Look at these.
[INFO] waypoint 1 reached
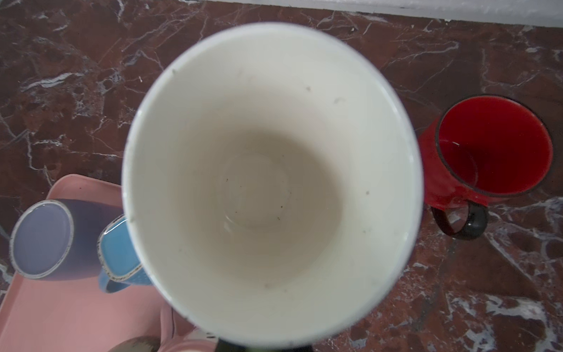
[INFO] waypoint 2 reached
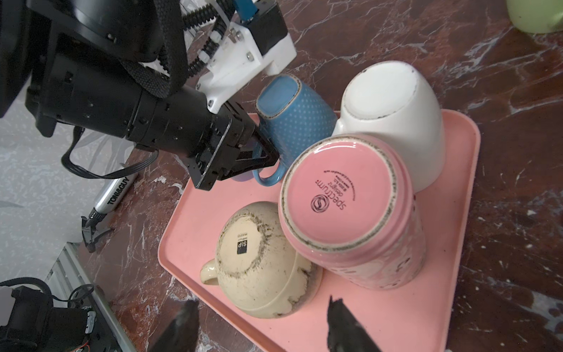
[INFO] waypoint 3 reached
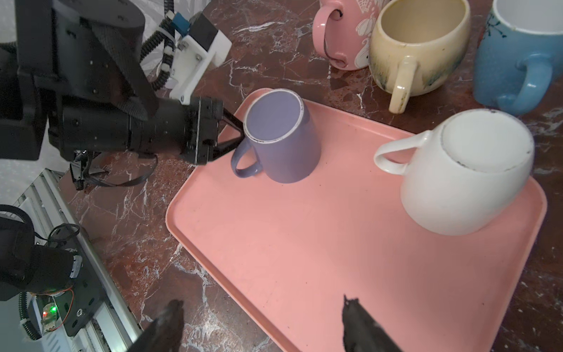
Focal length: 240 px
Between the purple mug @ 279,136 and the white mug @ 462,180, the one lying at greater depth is the purple mug.
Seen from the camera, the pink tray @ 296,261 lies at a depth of 0.288 m.
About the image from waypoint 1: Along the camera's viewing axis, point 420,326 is 0.266 m out.
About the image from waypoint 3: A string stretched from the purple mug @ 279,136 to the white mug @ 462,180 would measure 0.161 m.
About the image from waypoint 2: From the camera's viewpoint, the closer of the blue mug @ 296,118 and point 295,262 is point 295,262.
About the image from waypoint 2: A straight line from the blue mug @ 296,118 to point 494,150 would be 0.178 m long.
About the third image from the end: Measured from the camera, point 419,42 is 0.348 m away.
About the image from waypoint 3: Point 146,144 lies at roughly 0.225 m from the camera.
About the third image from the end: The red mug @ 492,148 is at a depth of 0.270 m.
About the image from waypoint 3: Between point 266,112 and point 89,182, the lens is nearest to point 266,112.
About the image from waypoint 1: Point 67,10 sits 0.423 m from the camera.
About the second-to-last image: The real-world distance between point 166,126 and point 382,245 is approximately 0.164 m.
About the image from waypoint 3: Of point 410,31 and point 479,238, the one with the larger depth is point 410,31.
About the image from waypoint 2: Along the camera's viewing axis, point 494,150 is 0.232 m out.
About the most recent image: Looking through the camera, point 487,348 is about 0.211 m away.
